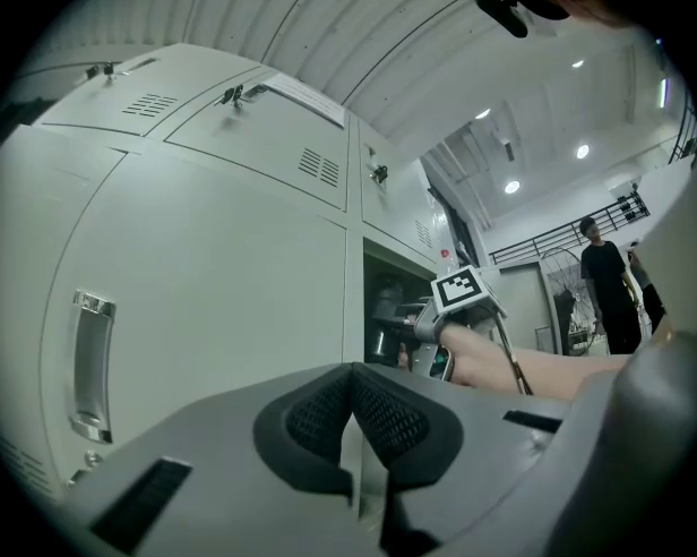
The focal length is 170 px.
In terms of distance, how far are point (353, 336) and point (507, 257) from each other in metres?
7.116

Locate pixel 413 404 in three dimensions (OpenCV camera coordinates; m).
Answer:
(0.027, 0.053, 0.060)

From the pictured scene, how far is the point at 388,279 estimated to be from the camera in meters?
0.355

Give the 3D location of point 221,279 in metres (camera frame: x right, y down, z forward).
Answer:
(-0.107, 0.000, 0.126)

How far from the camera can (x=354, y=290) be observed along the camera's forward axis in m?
0.214

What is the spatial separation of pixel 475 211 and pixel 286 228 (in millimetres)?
6956

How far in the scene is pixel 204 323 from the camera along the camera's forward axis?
10.9 cm

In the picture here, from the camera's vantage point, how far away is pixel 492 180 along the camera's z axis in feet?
12.677

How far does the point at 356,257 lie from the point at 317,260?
63mm

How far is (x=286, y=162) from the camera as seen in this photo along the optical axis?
205mm

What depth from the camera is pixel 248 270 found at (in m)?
0.143

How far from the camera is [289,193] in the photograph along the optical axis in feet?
0.636

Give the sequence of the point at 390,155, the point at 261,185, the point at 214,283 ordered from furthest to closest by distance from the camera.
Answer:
the point at 390,155, the point at 261,185, the point at 214,283

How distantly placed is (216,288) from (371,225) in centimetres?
23.4

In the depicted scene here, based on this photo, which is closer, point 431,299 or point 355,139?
point 431,299

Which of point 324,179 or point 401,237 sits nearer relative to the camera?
point 324,179

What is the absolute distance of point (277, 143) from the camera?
0.204m

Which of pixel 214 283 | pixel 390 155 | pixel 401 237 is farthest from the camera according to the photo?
pixel 390 155

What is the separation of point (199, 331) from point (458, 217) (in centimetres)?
673.7

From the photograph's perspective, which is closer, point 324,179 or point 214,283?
point 214,283

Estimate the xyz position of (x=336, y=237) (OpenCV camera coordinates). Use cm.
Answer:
(-1.6, -5.4, 22.1)

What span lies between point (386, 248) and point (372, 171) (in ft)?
0.642

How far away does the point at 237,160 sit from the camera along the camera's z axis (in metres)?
0.160
